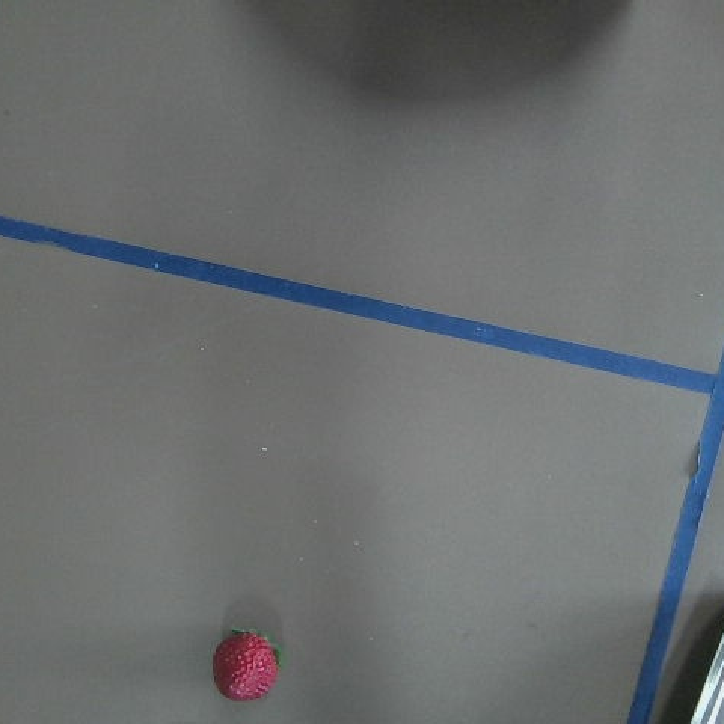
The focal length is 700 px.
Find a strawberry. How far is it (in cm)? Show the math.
Position in the image: (246, 664)
Edges: (213, 665), (279, 665)
Span in the image = 279 - 213 = 66 px
Real span: about 3.2 cm
Depth = focal length * real span / span in the image = 700 * 3.2 / 66 = 33.9 cm
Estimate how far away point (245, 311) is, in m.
0.349
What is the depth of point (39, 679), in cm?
36.3
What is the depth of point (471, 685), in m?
0.351
